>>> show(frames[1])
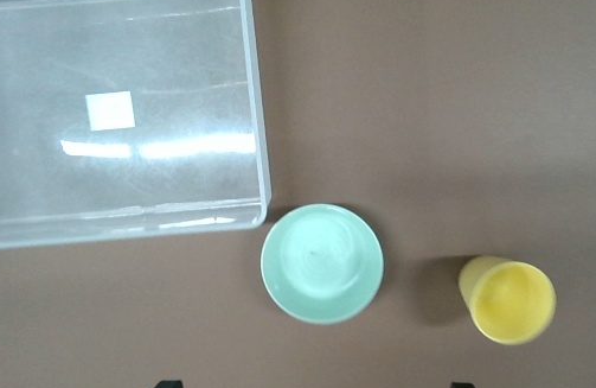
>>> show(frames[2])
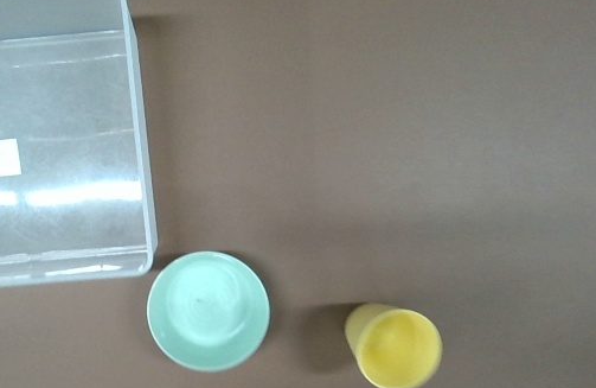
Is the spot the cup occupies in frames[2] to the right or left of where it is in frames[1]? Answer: left
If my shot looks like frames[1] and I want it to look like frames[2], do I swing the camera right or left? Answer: right
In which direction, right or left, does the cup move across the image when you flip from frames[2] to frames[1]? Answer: right
